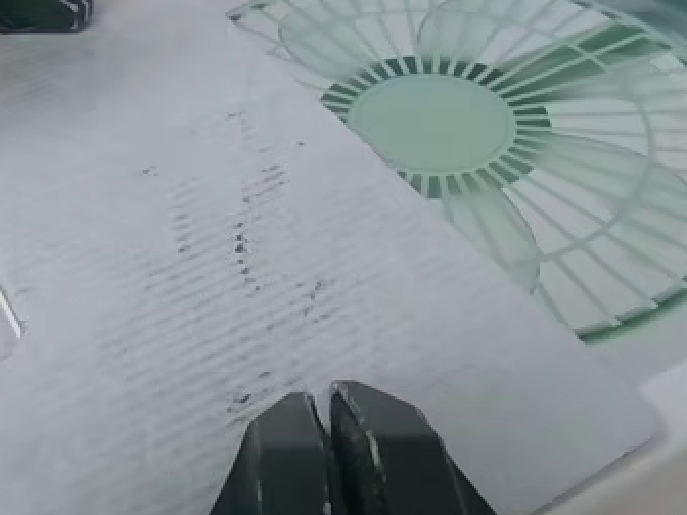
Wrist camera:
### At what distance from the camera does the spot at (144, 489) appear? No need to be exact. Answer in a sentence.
The spot at (144, 489) sits 4 inches from the camera.

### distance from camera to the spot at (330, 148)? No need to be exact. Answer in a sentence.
The scene depth at the spot at (330, 148) is 5 inches.

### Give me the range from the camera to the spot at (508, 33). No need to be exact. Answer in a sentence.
The camera sees the spot at (508, 33) at a depth of 7 inches.

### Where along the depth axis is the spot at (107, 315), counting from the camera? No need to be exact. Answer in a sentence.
In camera coordinates, the spot at (107, 315) has a depth of 4 inches.

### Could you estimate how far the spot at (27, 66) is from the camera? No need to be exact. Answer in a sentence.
Relative to the camera, the spot at (27, 66) sits at a depth of 6 inches.

